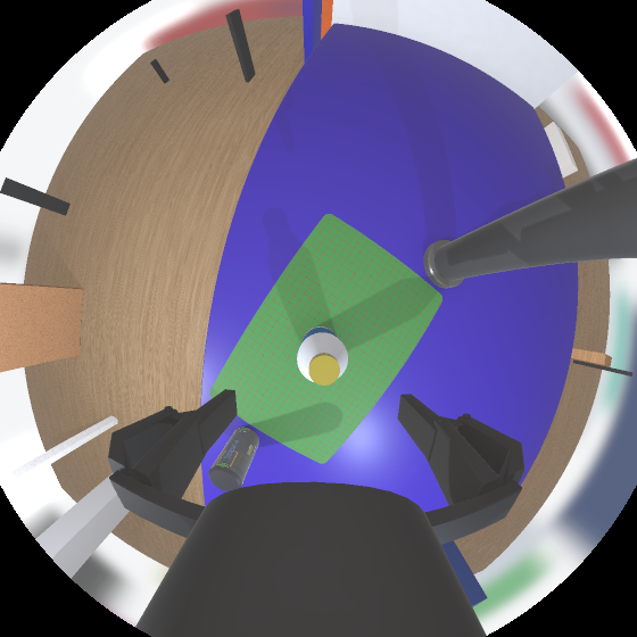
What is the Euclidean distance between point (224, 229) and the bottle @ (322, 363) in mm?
Approximately 1261 mm
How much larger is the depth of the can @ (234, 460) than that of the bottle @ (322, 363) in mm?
Approximately 64 mm
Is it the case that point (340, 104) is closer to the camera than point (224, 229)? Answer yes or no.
Yes
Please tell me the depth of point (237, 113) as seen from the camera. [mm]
Approximately 1138 mm
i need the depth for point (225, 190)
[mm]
Approximately 1169 mm
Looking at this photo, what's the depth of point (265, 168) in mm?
Approximately 359 mm
